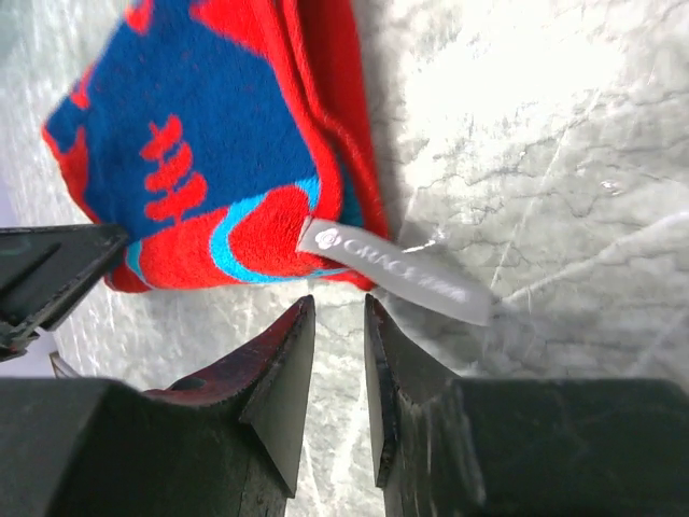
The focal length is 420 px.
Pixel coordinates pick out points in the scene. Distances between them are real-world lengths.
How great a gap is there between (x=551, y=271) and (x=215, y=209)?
0.462 feet

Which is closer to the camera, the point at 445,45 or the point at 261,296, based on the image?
the point at 445,45

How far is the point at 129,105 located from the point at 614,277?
0.733ft

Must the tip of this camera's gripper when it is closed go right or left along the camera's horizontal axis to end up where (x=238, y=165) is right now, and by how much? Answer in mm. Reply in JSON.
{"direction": "left", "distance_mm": 41}

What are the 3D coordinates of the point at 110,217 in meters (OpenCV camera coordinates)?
(-0.155, -0.025, 0.269)

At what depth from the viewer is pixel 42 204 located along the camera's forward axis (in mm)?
462

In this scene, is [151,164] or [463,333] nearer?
[463,333]

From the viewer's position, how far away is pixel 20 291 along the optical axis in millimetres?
229

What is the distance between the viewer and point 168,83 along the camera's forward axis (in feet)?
0.614

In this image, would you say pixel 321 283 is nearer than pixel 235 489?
No

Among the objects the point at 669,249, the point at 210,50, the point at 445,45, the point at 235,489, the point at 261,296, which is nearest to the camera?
the point at 235,489

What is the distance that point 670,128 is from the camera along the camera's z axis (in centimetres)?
8.7

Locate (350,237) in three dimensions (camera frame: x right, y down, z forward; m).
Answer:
(-0.001, -0.006, 0.134)

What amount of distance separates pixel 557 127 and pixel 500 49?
0.025 metres

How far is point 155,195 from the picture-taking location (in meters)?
0.227

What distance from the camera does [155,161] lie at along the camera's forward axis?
0.713 feet

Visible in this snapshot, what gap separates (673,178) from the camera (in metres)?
0.089

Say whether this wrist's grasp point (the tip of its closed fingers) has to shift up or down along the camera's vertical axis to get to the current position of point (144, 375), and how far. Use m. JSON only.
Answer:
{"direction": "down", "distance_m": 0.087}

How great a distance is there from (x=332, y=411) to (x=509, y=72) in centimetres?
15.6

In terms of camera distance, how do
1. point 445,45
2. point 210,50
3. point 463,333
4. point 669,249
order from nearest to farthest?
1. point 669,249
2. point 445,45
3. point 463,333
4. point 210,50

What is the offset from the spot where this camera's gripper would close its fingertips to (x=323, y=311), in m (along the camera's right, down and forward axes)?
(-0.007, 0.005, 0.031)

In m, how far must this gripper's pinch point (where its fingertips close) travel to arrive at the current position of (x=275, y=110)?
0.074

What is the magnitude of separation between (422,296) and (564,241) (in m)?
0.043

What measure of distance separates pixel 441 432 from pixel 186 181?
0.194 metres

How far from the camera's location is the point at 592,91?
0.311ft

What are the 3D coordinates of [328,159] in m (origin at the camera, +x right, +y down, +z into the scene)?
(-0.007, -0.030, 0.133)

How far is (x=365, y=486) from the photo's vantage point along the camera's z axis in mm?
193
